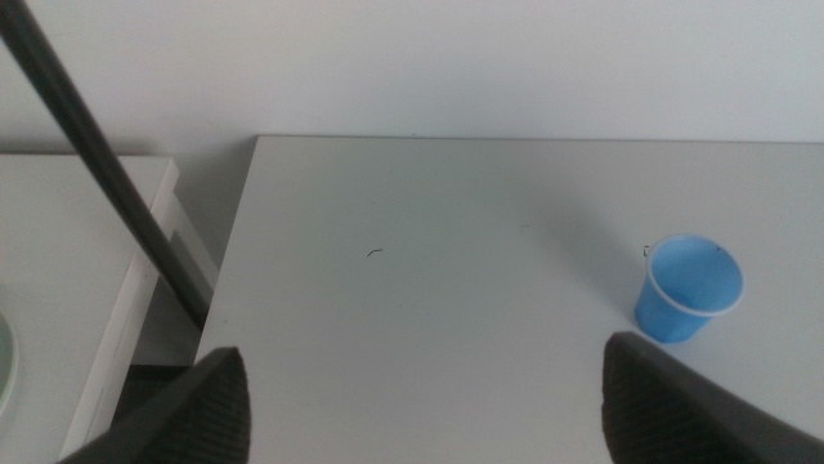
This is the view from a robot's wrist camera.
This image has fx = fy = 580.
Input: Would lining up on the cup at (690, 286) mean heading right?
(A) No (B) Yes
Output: B
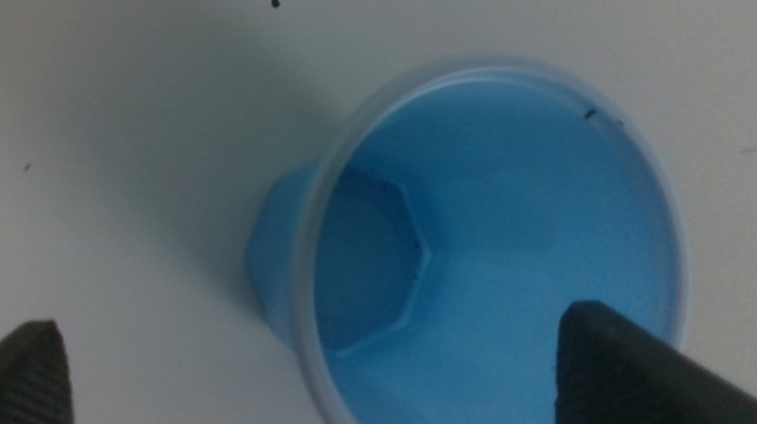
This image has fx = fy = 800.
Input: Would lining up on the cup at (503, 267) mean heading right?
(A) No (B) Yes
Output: B
